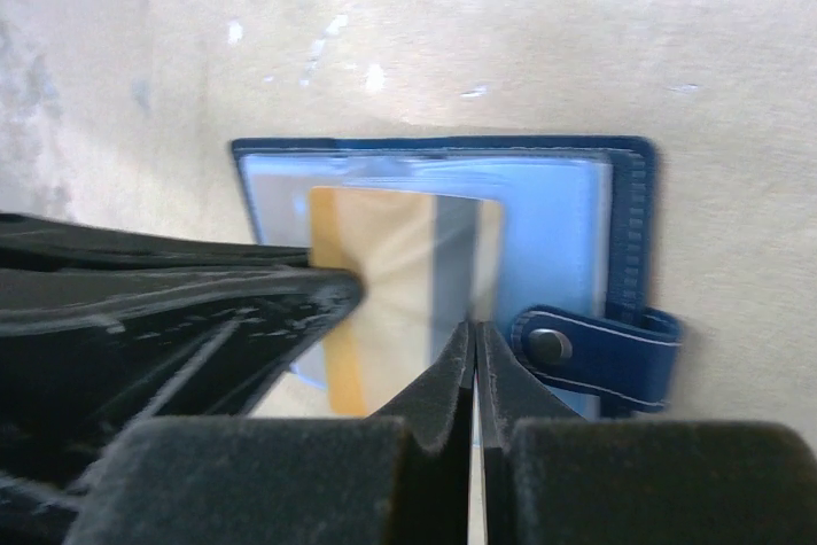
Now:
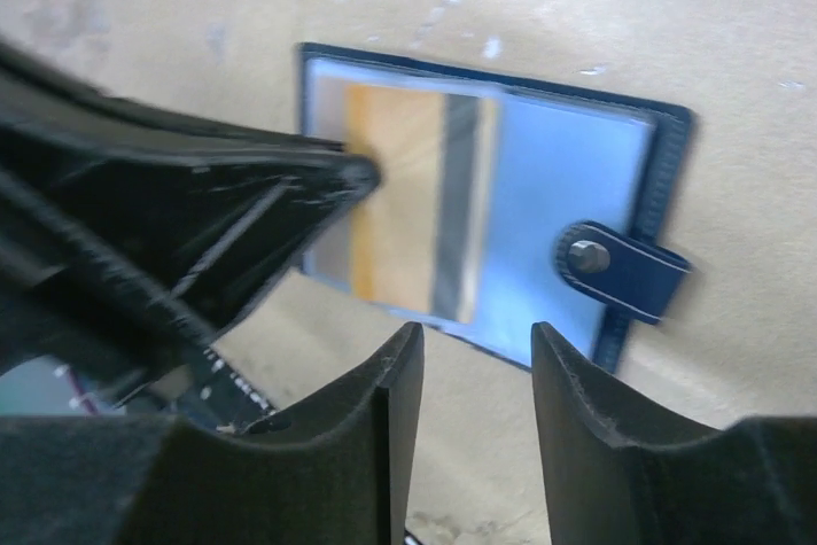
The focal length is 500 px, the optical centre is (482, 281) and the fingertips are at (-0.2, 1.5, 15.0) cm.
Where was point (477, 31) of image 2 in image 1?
[359, 61]
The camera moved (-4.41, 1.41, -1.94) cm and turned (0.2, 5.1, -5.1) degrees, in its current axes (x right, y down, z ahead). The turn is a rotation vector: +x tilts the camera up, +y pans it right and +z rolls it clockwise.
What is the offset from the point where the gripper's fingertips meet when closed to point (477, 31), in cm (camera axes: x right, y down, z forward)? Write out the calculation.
Match in image 1: (359, 61)
Lens distortion: small
With the camera's turn undone = (359, 61) rotated by (-0.2, -5.1, 5.1) degrees = (332, 45)
Shift in x = 332 − 477 = -145 px
Pixels from centre = 332 − 482 = -150 px
Depth = (focal length × move right − pixels from centre × move ahead) / shift = (500 × (-4.41) − (-150) × (-1.94)) / (-145) = (-2205 − 291) / (-145) = -2496 / (-145) = 17.2 cm
Right of the camera = (x − centre x) × depth / focal length = (477 − 482) × 17.2 / 500 = -0.2 cm
Down from the camera = (y − centre y) × depth / focal length = (31 − 281) × 17.2 / 500 = -8.6 cm
From the fingertips = (right, down, depth) − fingertips = (-0.2, -8.6, 17.2) − (-0.2, 1.5, 15.0) = (0.0, -10.1, 2.2) cm
Would the fingertips close on that exact spot? no
